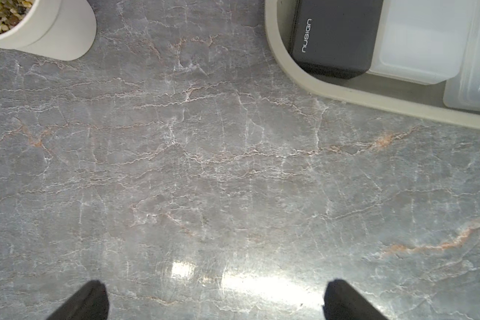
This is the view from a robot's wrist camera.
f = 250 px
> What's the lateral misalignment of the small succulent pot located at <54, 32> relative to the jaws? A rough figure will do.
Roughly 13 centimeters to the left.
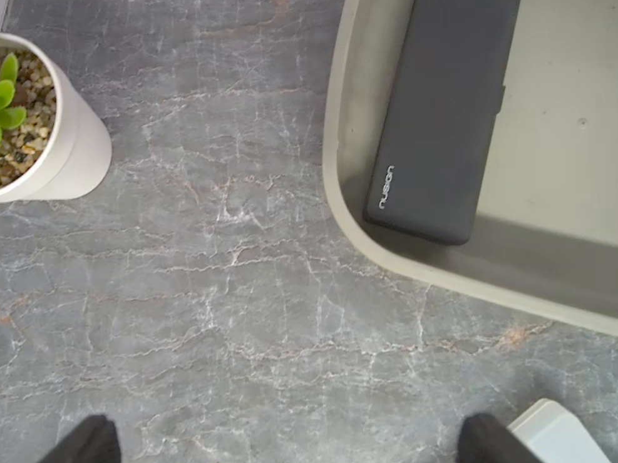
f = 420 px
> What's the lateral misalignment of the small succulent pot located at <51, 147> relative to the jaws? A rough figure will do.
Roughly 13 centimeters to the left.
